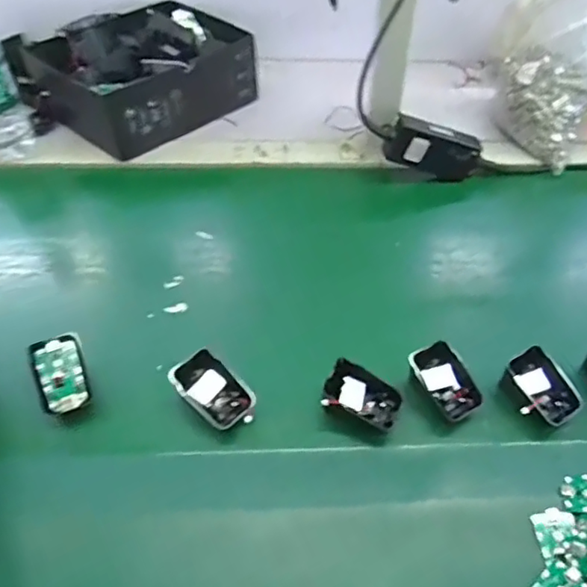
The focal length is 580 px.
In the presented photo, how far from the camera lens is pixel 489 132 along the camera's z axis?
2.679ft

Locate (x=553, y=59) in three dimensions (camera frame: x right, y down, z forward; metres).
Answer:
(0.343, -0.308, 0.769)

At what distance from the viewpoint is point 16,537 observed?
0.45 meters

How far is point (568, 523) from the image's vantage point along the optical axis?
1.417 ft

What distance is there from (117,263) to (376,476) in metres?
0.36

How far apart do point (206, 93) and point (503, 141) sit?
407mm

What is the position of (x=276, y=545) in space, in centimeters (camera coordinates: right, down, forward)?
(-1.5, 22.6, 51.2)

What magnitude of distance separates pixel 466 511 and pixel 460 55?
79.8cm

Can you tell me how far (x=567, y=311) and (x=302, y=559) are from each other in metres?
0.62

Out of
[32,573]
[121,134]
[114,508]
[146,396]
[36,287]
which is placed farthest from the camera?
[121,134]

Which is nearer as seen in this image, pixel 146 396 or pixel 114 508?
pixel 114 508

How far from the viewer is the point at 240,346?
55.9 cm

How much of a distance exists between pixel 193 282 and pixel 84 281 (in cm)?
11.5

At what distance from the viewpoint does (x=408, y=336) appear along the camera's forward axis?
2.143 ft

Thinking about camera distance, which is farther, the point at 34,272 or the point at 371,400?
the point at 34,272

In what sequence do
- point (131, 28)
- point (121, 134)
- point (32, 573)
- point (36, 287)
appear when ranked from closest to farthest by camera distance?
point (32, 573)
point (36, 287)
point (121, 134)
point (131, 28)

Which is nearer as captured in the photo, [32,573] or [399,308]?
[32,573]

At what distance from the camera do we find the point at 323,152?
765 millimetres

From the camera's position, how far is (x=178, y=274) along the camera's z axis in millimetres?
636

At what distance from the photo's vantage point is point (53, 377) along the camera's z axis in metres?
0.51

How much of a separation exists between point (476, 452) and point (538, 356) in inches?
4.27

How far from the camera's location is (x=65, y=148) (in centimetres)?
78.7

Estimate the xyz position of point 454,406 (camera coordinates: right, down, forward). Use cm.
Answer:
(14.5, 10.2, 51.3)
